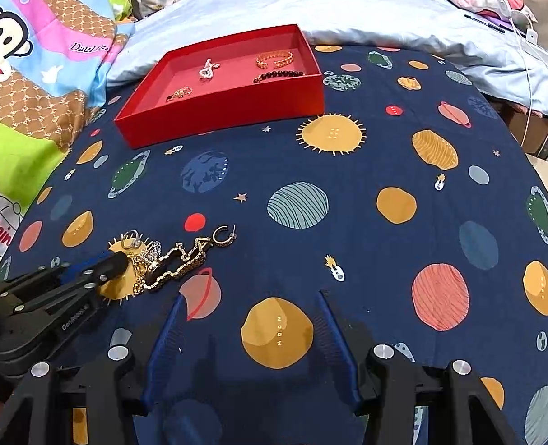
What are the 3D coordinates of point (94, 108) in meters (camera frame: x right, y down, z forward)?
(-0.355, -0.234, 0.443)

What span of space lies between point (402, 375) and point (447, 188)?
0.656 feet

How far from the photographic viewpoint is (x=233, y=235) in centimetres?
21.4

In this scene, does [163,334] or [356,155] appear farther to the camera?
[356,155]

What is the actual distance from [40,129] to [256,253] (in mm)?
462

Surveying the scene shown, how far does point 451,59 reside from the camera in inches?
15.30

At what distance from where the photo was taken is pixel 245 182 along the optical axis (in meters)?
0.247

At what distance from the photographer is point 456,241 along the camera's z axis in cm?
18.2

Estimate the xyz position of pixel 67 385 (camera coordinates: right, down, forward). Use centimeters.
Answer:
(-6.0, 4.9, 5.6)

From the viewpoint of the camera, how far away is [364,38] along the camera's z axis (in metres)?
0.396

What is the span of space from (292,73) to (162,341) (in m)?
0.372

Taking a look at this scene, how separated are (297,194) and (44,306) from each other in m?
0.202

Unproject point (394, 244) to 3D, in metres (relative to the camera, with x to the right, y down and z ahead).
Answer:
(0.088, 0.015, 0.191)

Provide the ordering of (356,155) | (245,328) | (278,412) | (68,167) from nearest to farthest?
1. (278,412)
2. (245,328)
3. (356,155)
4. (68,167)

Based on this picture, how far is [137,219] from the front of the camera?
0.799ft

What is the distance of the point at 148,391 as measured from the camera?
6.1cm

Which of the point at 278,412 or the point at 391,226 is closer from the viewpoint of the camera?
the point at 278,412

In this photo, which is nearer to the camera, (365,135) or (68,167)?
(365,135)

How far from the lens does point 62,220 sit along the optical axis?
26.5 cm

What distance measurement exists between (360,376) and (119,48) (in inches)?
31.20

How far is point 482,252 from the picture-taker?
0.172 meters

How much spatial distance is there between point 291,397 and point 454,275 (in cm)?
13.7

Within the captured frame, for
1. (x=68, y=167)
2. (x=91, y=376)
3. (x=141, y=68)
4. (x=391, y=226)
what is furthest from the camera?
(x=141, y=68)
